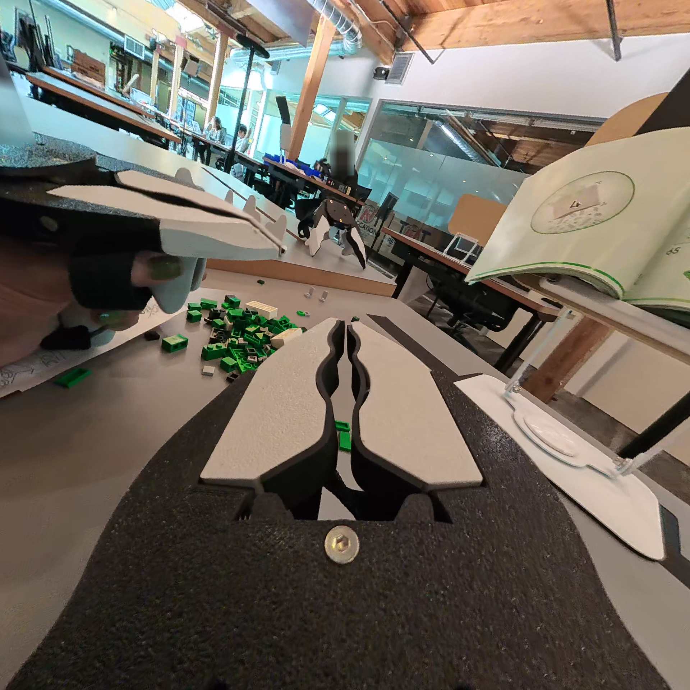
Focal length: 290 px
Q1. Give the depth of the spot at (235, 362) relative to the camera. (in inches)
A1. around 9.3 in

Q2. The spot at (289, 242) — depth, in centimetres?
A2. around 60.0 cm

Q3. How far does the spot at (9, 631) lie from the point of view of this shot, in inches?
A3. around 3.6 in

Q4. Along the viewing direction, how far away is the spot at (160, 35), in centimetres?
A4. around 483.6 cm

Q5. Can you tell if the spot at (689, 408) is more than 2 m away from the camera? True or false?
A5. false

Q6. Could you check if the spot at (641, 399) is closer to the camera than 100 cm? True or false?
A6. false

